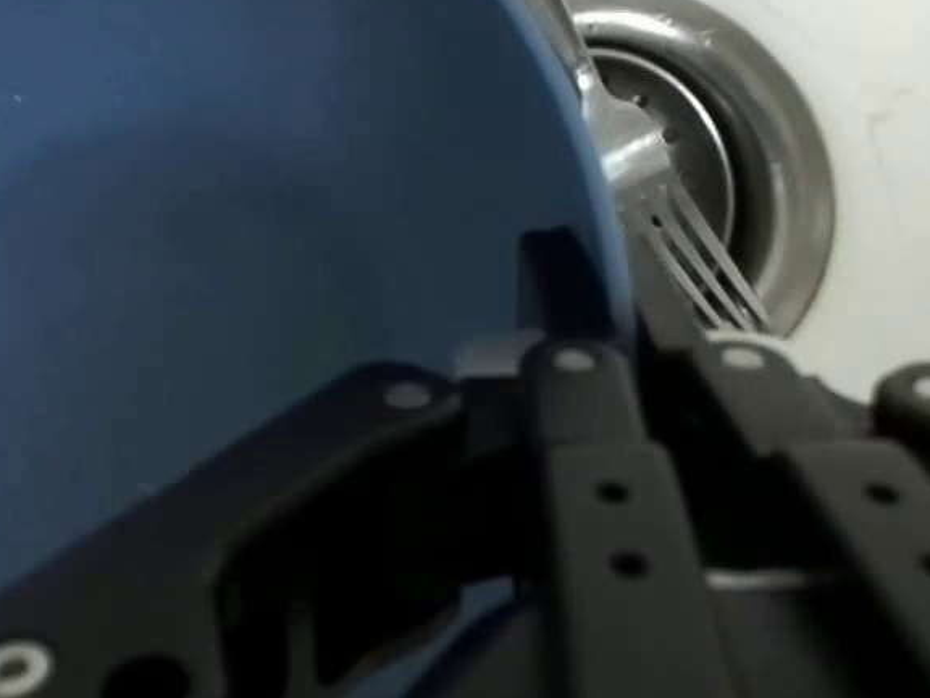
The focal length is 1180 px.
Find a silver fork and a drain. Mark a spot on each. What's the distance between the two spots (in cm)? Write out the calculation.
Silver fork: pixel (661, 215), depth ≈ 30.9 cm
Drain: pixel (682, 57), depth ≈ 31.9 cm
Difference in the image plane ≈ 4.3 cm
Depth difference = 31.9 - 30.9 = 1.0 cm
Straight-line distance = √(difference in the image plane² + depth difference²) = √(4.3² + 1.0²) = 4.4 cm
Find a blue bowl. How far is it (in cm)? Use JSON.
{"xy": [21, 130], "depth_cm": 19.4}
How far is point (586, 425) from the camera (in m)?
0.11
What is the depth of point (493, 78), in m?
0.17
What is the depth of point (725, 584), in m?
0.10
